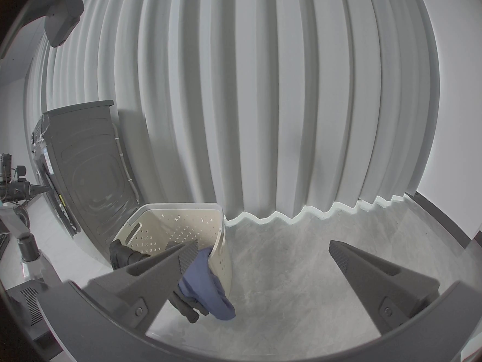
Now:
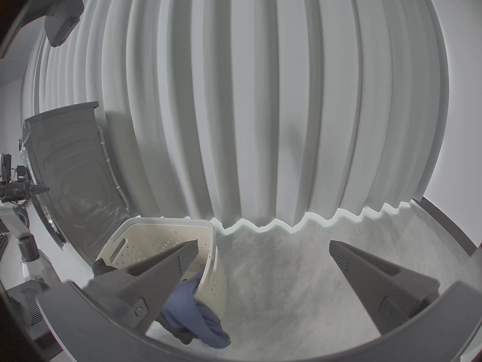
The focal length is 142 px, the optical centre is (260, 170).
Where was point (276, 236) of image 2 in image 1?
[276, 225]
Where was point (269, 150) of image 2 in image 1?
[269, 145]
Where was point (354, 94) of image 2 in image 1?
[345, 96]
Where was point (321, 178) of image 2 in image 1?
[317, 172]
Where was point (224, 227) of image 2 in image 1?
[227, 218]
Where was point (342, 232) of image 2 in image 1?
[337, 222]
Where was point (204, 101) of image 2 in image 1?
[212, 102]
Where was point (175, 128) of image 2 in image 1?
[186, 126]
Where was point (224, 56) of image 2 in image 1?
[230, 62]
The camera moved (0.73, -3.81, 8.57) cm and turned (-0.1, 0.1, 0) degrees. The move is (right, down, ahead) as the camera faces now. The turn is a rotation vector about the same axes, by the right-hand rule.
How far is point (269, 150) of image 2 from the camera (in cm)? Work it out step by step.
Match in image 1: (269, 145)
Lens distortion: small
Corrected for the turn = (269, 145) rotated by (0.1, -0.1, 0) degrees = (269, 145)
Parallax in y = 145 - 150 = -5 px, too small to triangulate
Depth ≈ 66.8 cm
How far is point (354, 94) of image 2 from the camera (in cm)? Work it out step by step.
Match in image 1: (345, 96)
Lens distortion: too large to triangulate
Depth ≈ 52.7 cm
